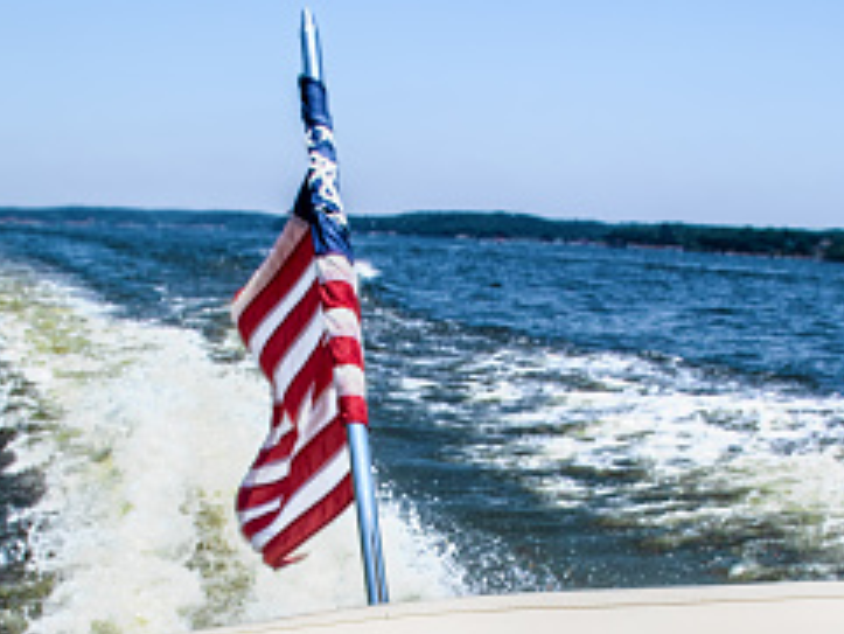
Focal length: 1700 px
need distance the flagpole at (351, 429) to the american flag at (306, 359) Estimated: 12.3 cm.
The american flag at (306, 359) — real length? Best guess, 48.5 cm.
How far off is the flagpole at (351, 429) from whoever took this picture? About 161.1 cm.
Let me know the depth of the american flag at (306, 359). About 169.6 cm.
